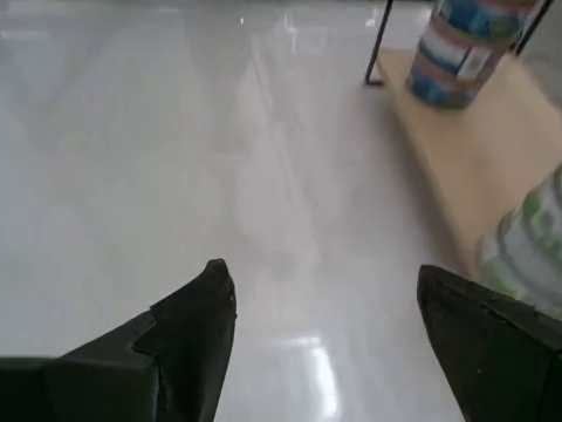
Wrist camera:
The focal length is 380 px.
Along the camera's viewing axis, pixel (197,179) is 38.3 centimeters out.
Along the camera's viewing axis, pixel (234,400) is 27.8 centimeters out.
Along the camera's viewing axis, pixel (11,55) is 45.9 centimeters out.
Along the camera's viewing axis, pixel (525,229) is 25.2 centimeters out.
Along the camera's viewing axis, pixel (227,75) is 47.8 centimeters out.
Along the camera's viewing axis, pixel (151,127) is 41.7 centimeters out.
